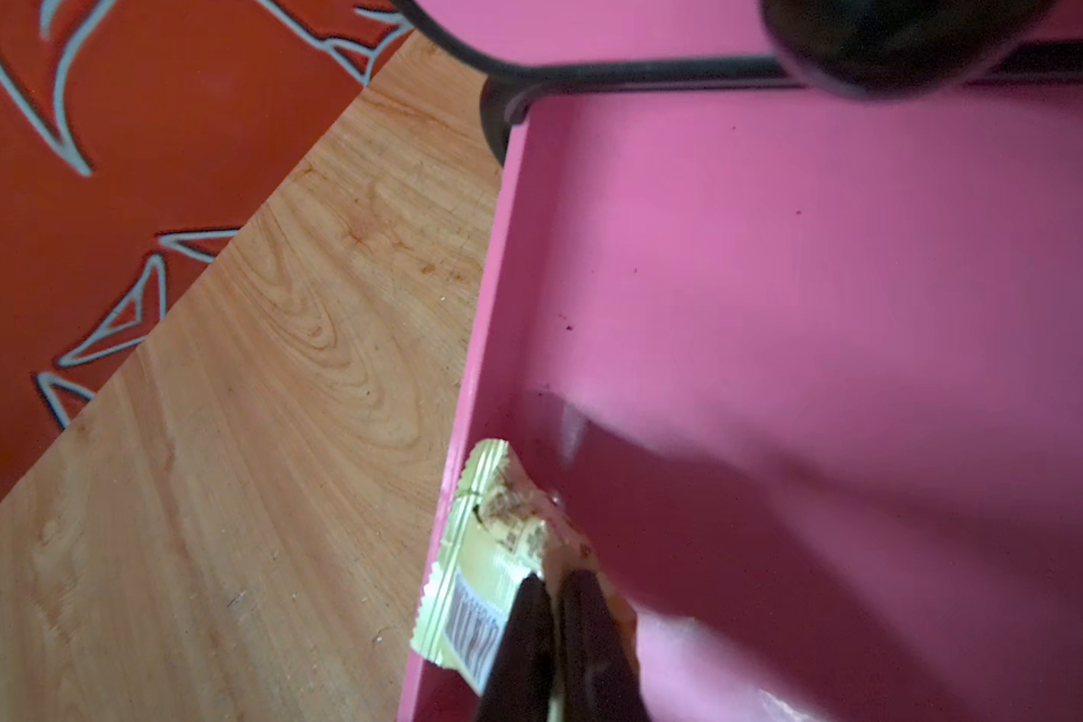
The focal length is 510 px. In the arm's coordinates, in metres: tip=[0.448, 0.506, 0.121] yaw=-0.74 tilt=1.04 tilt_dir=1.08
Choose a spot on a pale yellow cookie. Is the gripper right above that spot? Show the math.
Pale yellow cookie: pixel (473, 576)
Spot straight below the gripper: (561, 603)
Gap right in the picture ≈ -0.020 m
Gap up in the picture ≈ 0.004 m
Picture right, in the arm's axes = (cos(yaw), sin(yaw)) = (cos(-0.74), sin(-0.74)) = (0.738, -0.674)
Picture up, in the arm's axes = (-sin(yaw), cos(yaw)) = (0.674, 0.738)
Move = gap right * picture right + gap up * picture up = -0.020 * (0.738, -0.674) + 0.004 * (0.674, 0.738) = (-0.012, 0.016) m
New position = tip + move = (0.448, 0.506) + (-0.012, 0.016) = (0.436, 0.522) m
Length of the move = sqrt((-0.012)^2 + 0.016^2) = 0.02000 m
Lined up (within 0.02 m)? 0.02000 >= 0.02, so no
